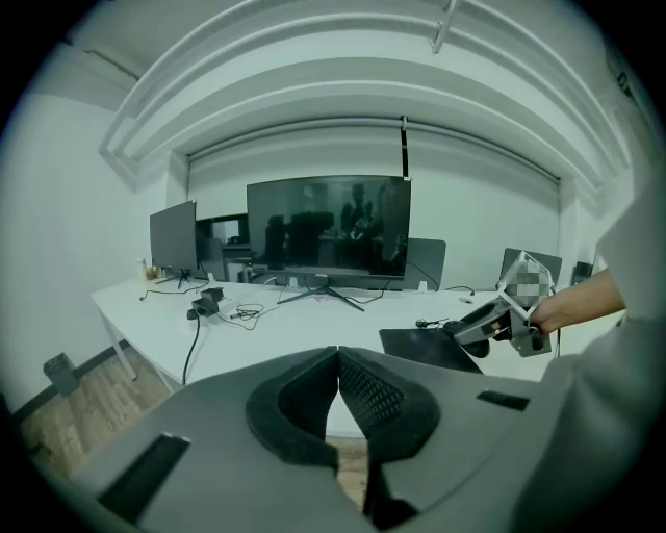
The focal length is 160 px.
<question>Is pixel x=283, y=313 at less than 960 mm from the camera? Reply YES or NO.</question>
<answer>YES</answer>
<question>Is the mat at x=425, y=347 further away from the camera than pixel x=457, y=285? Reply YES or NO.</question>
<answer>NO</answer>
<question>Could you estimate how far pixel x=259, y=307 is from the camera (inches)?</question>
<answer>Looking through the camera, pixel x=259, y=307 is about 22.0 in away.</answer>
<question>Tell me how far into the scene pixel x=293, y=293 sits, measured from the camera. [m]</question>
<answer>Pixel x=293, y=293 sits 0.698 m from the camera.</answer>
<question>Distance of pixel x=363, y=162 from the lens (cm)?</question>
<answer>From the lens, pixel x=363, y=162 is about 85.8 cm away.</answer>
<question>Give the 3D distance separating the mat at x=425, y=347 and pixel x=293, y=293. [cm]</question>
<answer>Measured in 3D, the distance from the mat at x=425, y=347 to pixel x=293, y=293 is 55.3 cm.</answer>
